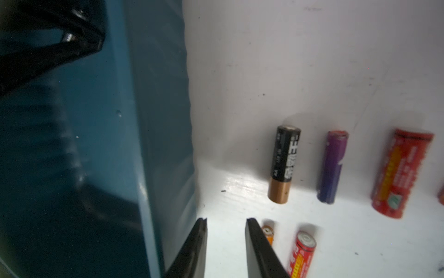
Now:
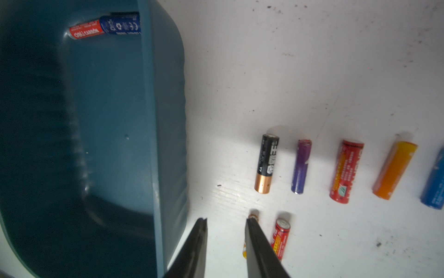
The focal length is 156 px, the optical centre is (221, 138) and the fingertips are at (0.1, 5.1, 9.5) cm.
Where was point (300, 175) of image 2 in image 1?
[330, 180]
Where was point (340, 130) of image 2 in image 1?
[392, 115]
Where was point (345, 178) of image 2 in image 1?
[400, 184]
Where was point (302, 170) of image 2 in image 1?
[334, 173]
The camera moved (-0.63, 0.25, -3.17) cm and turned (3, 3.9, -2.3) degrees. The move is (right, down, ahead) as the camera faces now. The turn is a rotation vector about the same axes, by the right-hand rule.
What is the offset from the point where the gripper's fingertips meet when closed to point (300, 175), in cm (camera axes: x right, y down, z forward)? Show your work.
In image 1: (330, 180)
Lens distortion: small
With the camera's turn undone = (330, 180) rotated by (-3, -3.9, 2.3) degrees = (315, 191)
Shift in y = 191 - 175 = 16 px
Pixels from centre = 191 - 138 = 53 px
Depth = (focal length * move down - pixels from centre * move ahead) / shift = (156 * 0.25 - 53 * (-3.17)) / 16 = (39 - (-168.01)) / 16 = 207.01 / 16 = 12.9 cm
Right of the camera: about 6.5 cm
Down from the camera: about 2.8 cm
Offset = (right, down, depth) - fingertips = (6.5, 2.8, 12.9) - (0.1, 5.1, 9.5) = (6.4, -2.3, 3.4) cm
Is that point where the fingertips would close? no
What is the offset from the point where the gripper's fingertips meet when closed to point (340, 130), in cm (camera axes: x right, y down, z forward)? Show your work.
In image 1: (392, 115)
Lens distortion: small
With the camera's turn undone = (392, 115) rotated by (-3, -3.9, 2.3) degrees = (370, 131)
Shift in x = 370 - 340 = 30 px
Pixels from centre = 370 - 221 = 149 px
Depth = (focal length * move right - pixels from centre * move ahead) / shift = (156 * (-0.63) - 149 * (-3.17)) / 30 = (-98.28 - (-472.33)) / 30 = 374.05 / 30 = 12.5 cm
Right of the camera = (x - centre x) * depth / focal length = (340 - 221) * 12.5 / 156 = 9.5 cm
Down from the camera = (y - centre y) * depth / focal length = (130 - 138) * 12.5 / 156 = -0.6 cm
Offset = (right, down, depth) - fingertips = (9.5, -0.6, 12.5) - (0.1, 5.1, 9.5) = (9.4, -5.7, 3.0) cm
Is that point where the fingertips would close? no
